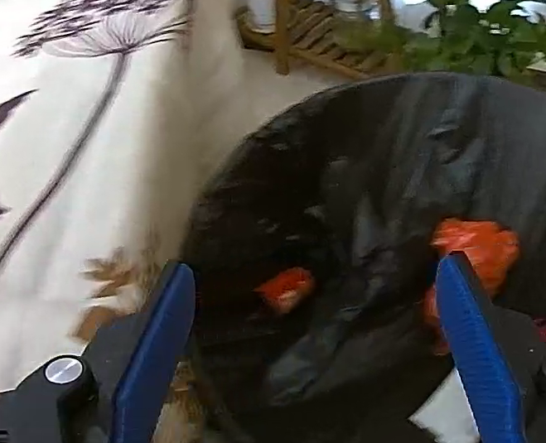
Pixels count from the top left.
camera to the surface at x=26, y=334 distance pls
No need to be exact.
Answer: About 6 inches from the camera.
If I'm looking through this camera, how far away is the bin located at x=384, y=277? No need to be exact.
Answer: Maybe 12 inches.
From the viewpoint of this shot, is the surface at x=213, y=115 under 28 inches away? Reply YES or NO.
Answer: YES
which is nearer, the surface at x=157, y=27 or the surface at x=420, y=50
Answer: The surface at x=157, y=27, by the look of it.
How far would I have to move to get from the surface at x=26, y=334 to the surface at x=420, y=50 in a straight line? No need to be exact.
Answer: Best guess: 33 inches.
